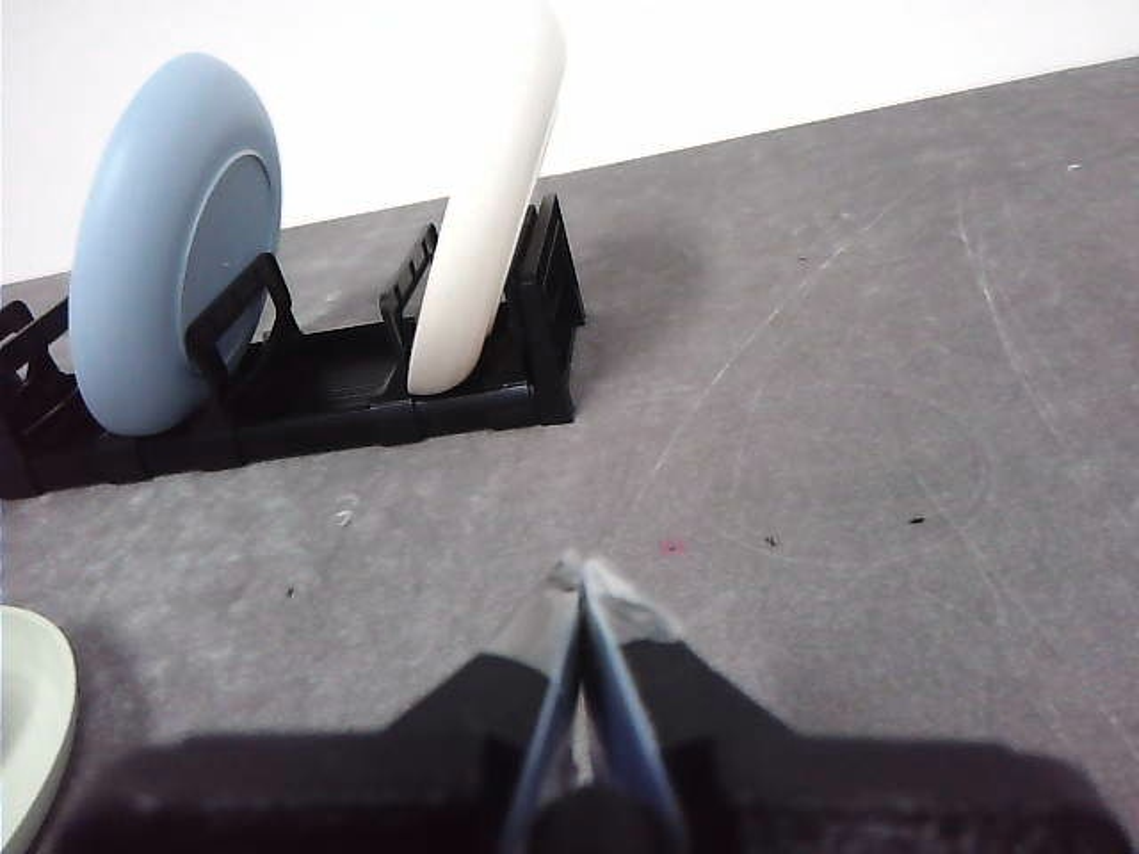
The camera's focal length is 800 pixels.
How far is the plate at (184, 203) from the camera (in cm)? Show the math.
Real size ≈ 18.7 cm
Edges: (110, 429), (234, 71)
Size in pixels = √((234 − 110)² + (429 − 71)²) = 379 px
Distance = focal length × real size / size in pixels = 800 × 18.7 / 379 = 39.5 cm
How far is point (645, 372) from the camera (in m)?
0.423
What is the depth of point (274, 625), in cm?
32.1
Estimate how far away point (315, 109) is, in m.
0.735
